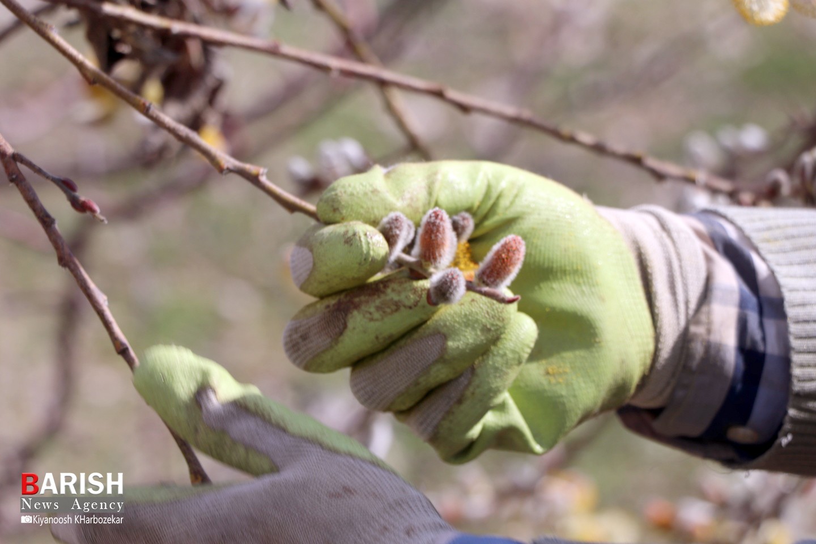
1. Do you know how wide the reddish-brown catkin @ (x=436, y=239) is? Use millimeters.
12
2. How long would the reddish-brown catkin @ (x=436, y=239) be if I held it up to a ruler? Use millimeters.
19
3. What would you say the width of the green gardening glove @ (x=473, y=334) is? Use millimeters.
102
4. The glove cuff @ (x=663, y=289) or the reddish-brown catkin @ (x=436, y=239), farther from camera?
glove cuff
